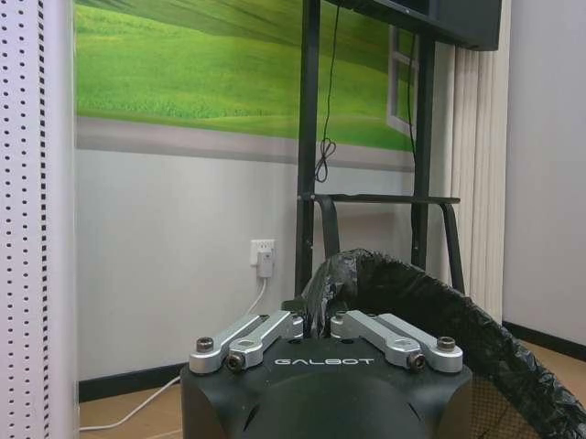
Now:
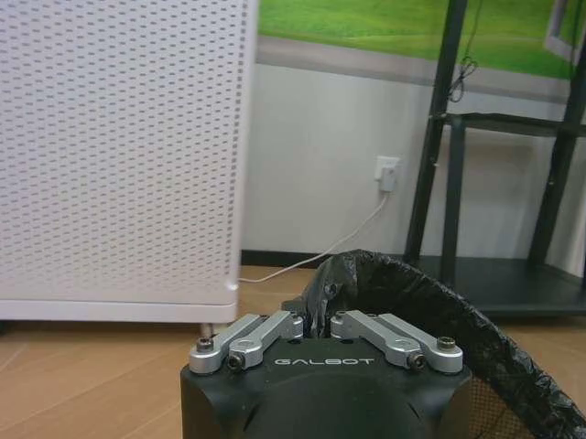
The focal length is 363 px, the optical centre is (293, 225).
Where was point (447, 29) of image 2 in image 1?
[302, 111]
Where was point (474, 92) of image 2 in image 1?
[336, 167]
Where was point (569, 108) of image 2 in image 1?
[416, 175]
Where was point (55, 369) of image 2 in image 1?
out of view
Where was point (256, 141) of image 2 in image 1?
[101, 241]
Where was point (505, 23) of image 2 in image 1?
[353, 104]
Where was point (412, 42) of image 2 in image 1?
[270, 122]
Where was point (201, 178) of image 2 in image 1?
out of view
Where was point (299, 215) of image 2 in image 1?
[167, 320]
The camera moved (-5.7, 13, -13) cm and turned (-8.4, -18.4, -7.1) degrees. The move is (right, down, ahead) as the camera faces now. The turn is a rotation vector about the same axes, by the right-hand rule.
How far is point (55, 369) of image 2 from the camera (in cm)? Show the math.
Match in image 1: out of view, so can't triangulate
Estimated depth ≈ 67.5 cm
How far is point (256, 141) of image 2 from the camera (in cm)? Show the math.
Match in image 1: (101, 241)
Lens distortion: small
Without the rotation = (101, 241) rotated by (8.4, 18.4, 7.1) degrees = (234, 174)
Disparity in y = 174 - 141 = 33 px
Pixels from centre = 174 - 225 = -51 px
Depth = (focal length * move down - pixels from centre * move ahead) / disparity = (363 * 13 - (-51) * (-13)) / 33 = (4719 - 663) / 33 = 4056 / 33 = 122.9 cm
